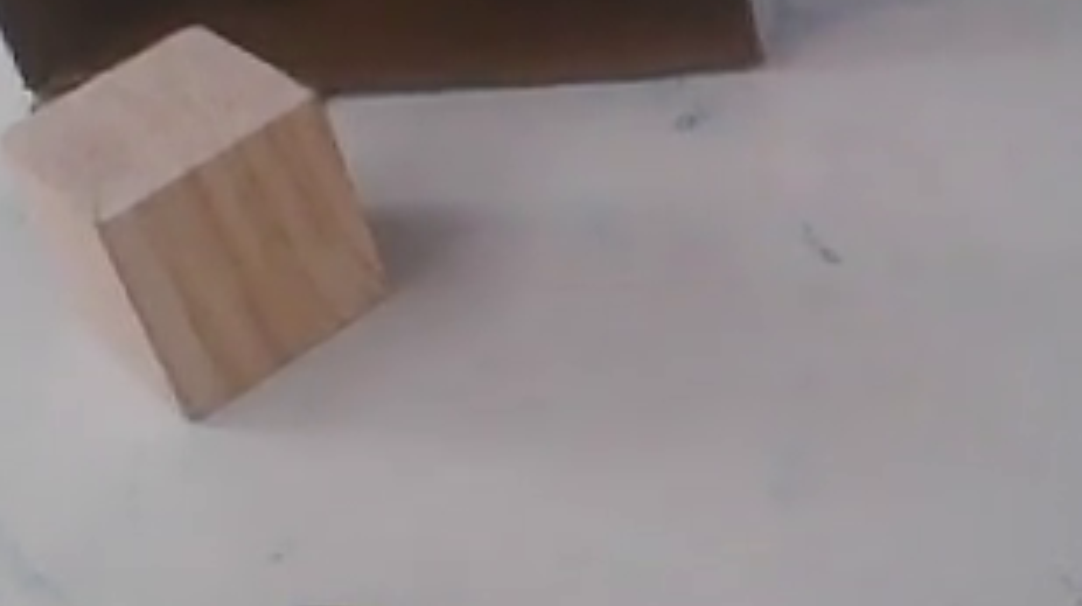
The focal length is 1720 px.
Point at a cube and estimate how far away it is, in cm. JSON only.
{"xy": [194, 204], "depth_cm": 38.0}
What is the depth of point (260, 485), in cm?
38.1
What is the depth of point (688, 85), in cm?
46.0
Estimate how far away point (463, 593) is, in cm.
34.0
